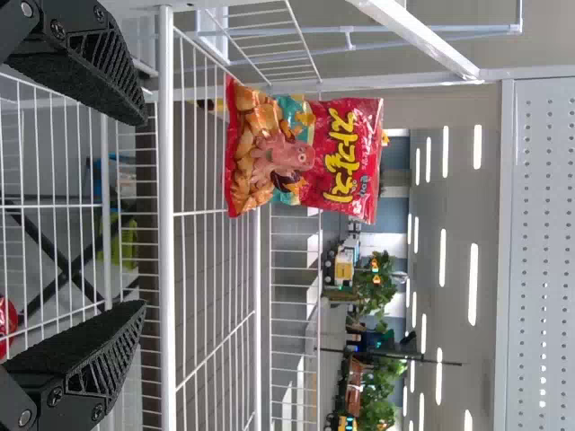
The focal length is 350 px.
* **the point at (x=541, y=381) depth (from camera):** 47 cm
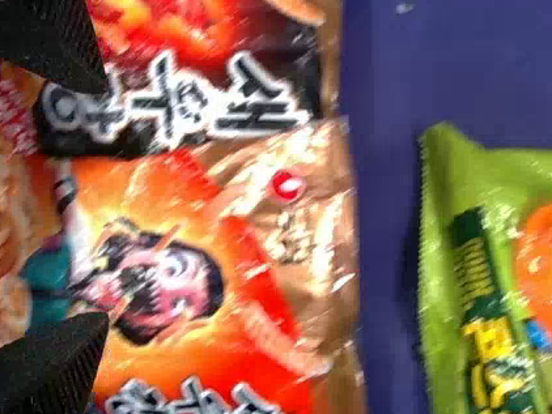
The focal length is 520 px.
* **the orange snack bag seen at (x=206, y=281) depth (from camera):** 23 cm
